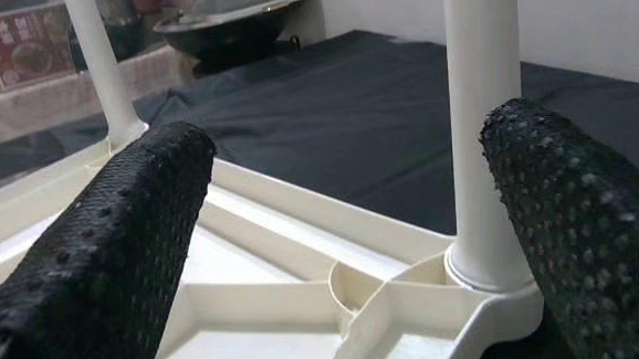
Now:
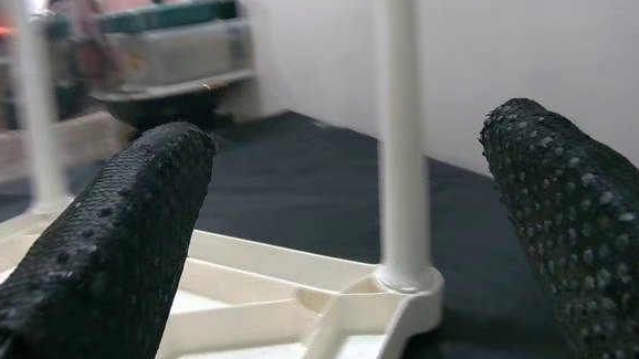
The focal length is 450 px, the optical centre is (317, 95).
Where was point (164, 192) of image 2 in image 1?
on the gripper
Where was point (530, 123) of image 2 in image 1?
on the gripper
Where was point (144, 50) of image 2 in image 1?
out of view
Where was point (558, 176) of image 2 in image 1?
on the gripper
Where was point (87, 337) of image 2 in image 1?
on the gripper
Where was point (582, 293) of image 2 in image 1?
on the gripper
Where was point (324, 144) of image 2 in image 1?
[405, 59]
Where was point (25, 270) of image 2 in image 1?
on the gripper
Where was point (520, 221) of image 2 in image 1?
on the gripper
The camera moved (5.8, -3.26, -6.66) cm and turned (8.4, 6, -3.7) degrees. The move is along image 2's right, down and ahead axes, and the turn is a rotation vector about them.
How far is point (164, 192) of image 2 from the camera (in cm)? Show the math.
In image 1: it moves with the camera, so can't triangulate
Depth by eye ~ 7.4 cm
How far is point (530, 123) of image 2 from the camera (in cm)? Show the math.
In image 1: it moves with the camera, so can't triangulate
Depth by eye ~ 8.8 cm
